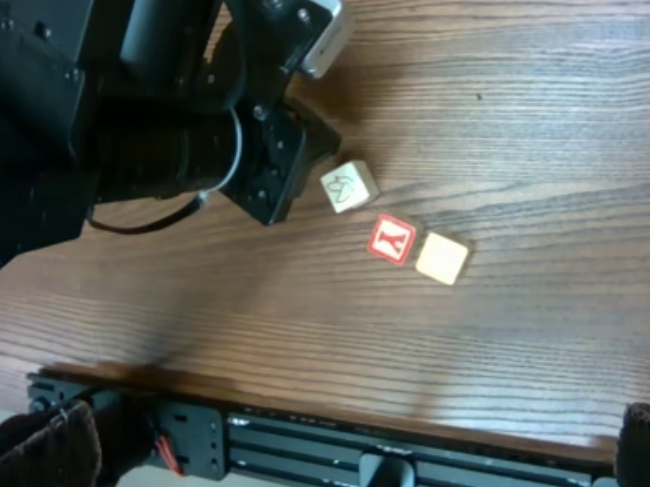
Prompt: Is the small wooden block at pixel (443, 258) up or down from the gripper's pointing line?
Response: down

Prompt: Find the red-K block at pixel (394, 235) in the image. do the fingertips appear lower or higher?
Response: lower

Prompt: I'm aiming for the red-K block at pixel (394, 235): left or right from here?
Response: right

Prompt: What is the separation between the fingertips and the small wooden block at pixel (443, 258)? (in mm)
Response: 299

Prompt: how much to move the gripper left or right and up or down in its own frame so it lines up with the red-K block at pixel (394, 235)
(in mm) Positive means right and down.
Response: [28, 95]

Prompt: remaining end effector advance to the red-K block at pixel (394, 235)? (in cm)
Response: 29.0

